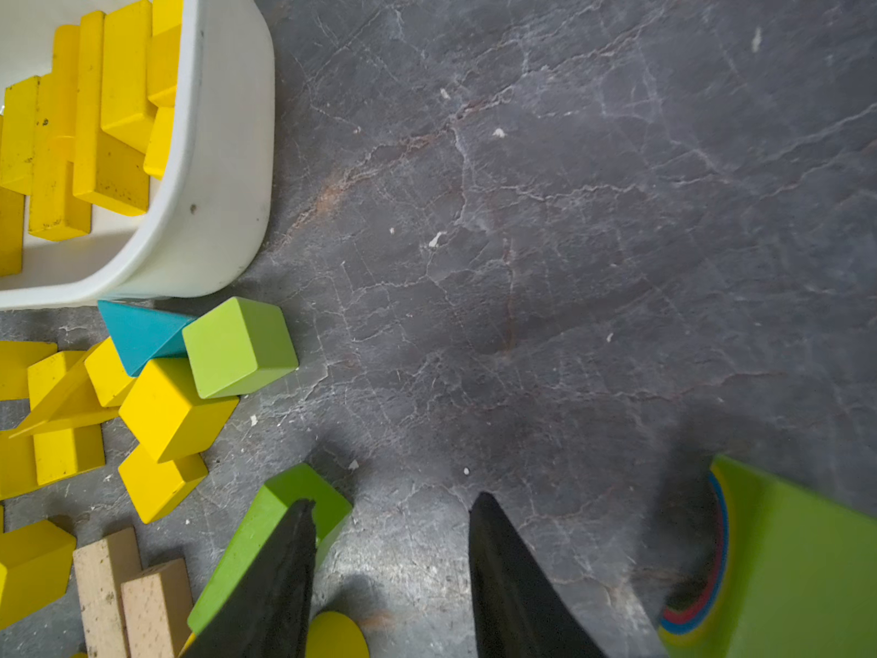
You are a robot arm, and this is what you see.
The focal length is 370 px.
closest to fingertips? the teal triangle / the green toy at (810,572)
green toy
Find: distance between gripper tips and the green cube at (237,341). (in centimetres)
8.8
